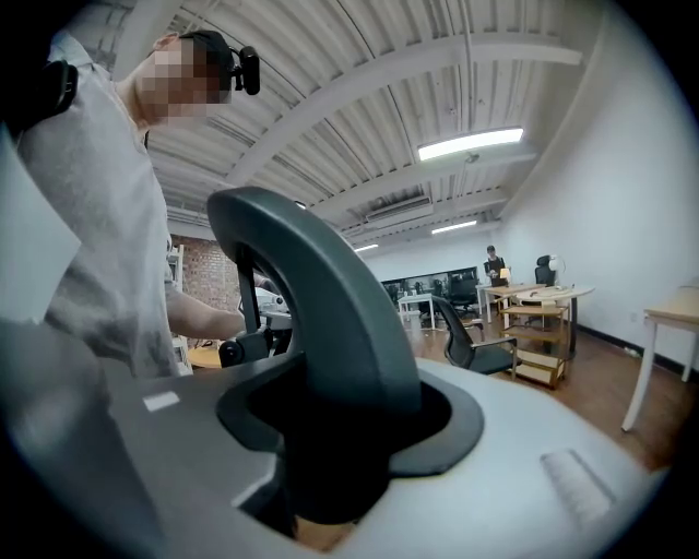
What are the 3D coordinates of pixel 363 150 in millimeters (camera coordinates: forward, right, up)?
(1898, 163, 1655)

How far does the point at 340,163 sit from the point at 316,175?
43.5 centimetres

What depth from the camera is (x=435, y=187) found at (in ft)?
9.39

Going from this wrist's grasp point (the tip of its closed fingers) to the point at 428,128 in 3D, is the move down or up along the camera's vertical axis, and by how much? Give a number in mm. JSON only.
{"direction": "up", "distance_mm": 1847}

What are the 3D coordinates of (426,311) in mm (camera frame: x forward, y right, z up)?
(3911, 1908, -949)

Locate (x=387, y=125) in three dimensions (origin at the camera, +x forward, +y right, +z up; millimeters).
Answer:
(1508, 420, 1732)

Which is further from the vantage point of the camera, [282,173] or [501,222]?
[501,222]

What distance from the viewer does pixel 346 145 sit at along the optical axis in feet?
5.89

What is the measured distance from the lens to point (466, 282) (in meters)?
3.77

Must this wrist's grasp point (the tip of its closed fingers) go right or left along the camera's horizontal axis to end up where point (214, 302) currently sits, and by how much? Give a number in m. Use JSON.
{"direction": "left", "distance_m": 2.445}

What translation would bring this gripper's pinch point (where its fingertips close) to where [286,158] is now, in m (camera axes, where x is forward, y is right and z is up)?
(1.750, -0.846, 1.588)

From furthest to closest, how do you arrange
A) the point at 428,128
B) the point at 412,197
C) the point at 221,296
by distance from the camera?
the point at 412,197
the point at 221,296
the point at 428,128

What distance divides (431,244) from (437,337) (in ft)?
8.71

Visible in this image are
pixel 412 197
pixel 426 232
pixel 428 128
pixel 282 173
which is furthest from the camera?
pixel 426 232

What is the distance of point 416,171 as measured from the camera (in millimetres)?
2178

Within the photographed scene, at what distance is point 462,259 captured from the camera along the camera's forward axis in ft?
12.93

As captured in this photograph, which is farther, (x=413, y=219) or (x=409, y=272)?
(x=409, y=272)

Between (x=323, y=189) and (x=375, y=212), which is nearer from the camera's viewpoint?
(x=323, y=189)

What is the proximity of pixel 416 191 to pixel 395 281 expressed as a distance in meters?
2.53

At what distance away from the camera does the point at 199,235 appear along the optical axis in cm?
226.1

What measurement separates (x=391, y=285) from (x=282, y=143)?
4.25 metres

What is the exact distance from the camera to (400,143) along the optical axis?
1.79 meters

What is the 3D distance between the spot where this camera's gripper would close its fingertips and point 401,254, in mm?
4846

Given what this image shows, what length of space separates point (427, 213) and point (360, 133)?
2.31 m

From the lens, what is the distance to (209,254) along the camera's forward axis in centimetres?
248.6

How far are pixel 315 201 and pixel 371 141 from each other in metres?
1.61

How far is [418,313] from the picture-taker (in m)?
3.96
